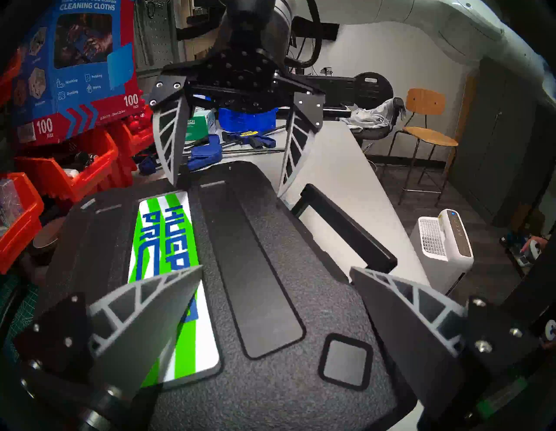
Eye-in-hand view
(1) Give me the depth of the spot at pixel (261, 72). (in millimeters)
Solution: I'd estimate 164 mm.
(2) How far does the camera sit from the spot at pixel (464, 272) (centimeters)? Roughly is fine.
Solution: About 83 cm.
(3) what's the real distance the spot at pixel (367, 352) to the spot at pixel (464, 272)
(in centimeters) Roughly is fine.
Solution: My estimate is 112 cm.
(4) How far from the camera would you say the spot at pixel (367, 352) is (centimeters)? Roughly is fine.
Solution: Roughly 8 cm from the viewpoint.
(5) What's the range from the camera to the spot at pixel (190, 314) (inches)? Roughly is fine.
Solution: 4 in.
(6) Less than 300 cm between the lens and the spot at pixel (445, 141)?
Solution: yes
